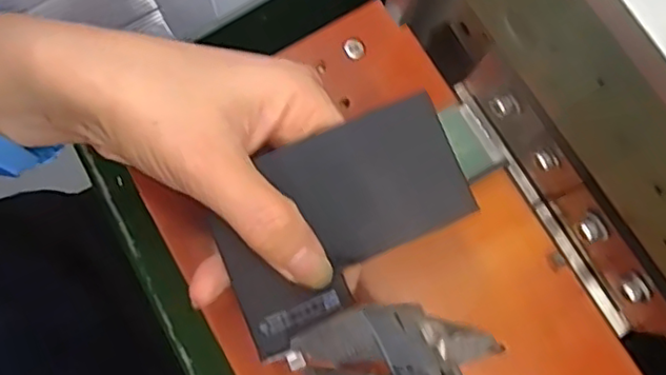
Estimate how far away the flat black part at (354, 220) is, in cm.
22.6
